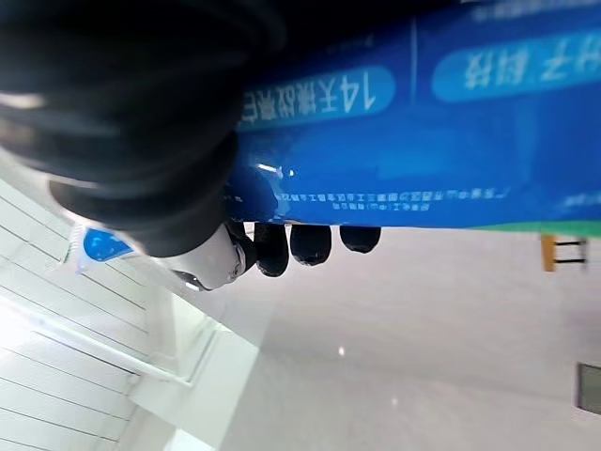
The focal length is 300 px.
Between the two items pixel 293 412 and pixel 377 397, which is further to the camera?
pixel 293 412

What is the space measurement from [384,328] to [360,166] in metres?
1.15

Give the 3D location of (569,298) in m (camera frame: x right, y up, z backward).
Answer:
(0.657, -0.140, -0.684)

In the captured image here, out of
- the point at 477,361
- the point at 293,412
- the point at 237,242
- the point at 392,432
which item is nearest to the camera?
the point at 237,242

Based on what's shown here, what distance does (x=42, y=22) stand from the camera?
4.1cm

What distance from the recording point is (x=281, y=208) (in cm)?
9.7

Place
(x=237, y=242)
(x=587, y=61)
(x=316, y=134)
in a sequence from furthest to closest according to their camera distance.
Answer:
(x=237, y=242) → (x=316, y=134) → (x=587, y=61)

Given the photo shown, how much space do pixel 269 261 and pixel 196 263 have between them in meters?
0.05

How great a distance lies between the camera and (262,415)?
6.192 ft

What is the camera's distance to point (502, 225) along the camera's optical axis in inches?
2.82

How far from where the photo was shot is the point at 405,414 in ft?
4.48

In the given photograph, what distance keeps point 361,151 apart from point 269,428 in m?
2.10

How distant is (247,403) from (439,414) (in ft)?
4.08

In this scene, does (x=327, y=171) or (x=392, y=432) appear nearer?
(x=327, y=171)

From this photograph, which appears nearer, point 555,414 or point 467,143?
point 467,143

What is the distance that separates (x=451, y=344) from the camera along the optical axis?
1.03m

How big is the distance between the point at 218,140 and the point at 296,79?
0.076ft

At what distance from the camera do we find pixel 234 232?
112mm

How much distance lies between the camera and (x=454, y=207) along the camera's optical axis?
0.07 meters

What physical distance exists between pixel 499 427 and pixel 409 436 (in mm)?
354

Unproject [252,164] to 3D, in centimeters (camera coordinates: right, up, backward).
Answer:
(-1.0, 2.2, -8.9)

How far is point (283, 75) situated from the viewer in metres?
0.07

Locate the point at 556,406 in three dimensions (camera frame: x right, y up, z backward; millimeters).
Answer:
(980, -610, -1059)
